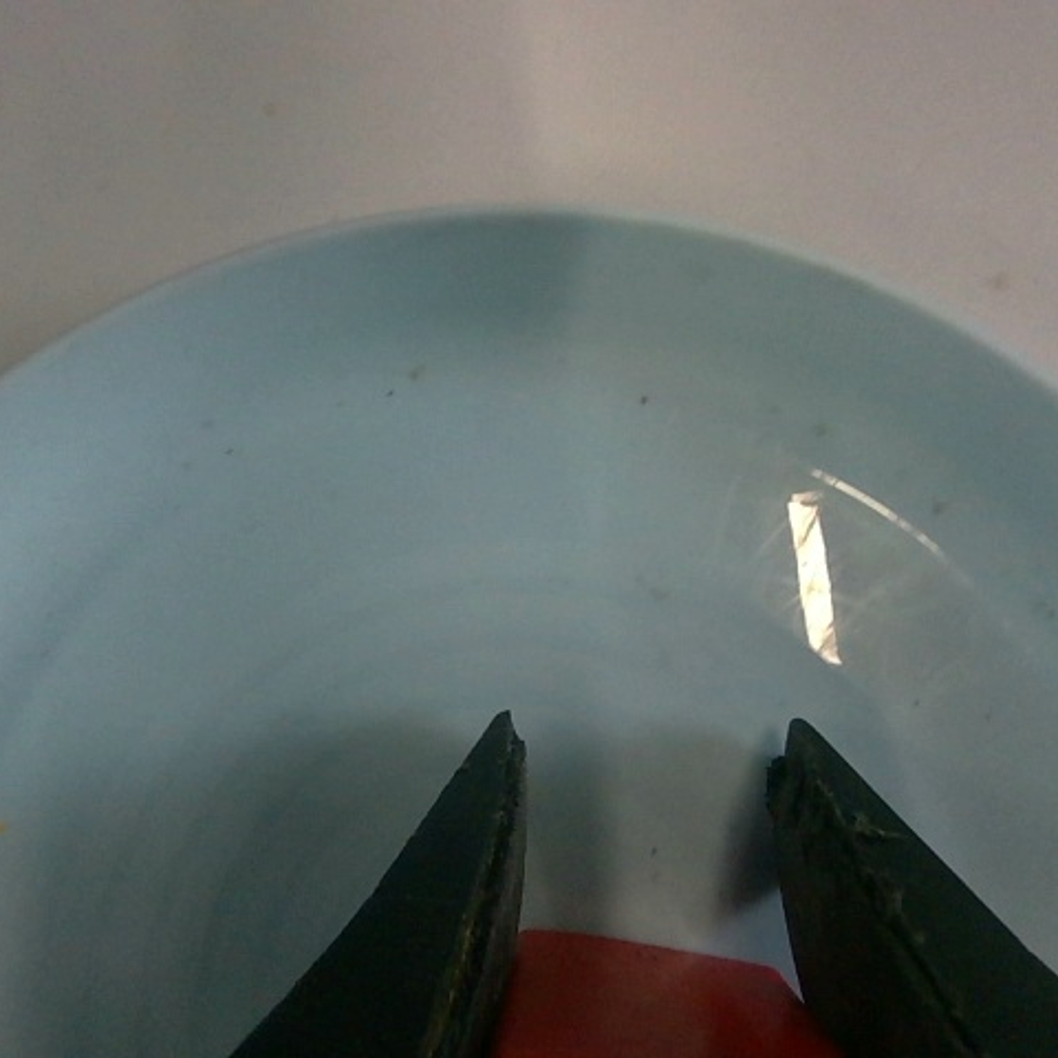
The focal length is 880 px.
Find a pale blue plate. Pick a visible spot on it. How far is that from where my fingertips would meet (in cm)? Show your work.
Where the fingertips would meet: at (641, 746), depth: about 10.1 cm
Pale blue plate: at (289, 554), depth: about 11.3 cm
Forward = object depth - fingertip depth = 11.3 - 10.1 = 1.2 cm
Right of the fingertips: about -4.4 cm
Down from the fingertips: about -2.2 cm
Distance = sqrt(forward^2 + right^2 + down^2) = sqrt(1.2^2 + (-4.4)^2 + (-2.2)^2) = 5.1 cm
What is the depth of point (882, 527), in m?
0.110
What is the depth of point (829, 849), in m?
0.079
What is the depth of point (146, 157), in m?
0.136
